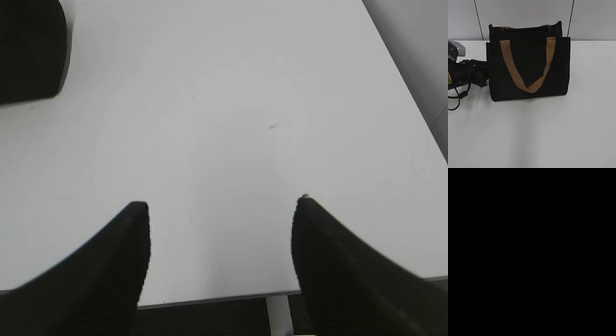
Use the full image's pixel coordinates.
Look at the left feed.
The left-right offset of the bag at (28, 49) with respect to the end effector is 17.2 centimetres to the left.
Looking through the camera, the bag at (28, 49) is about 31.6 centimetres away.
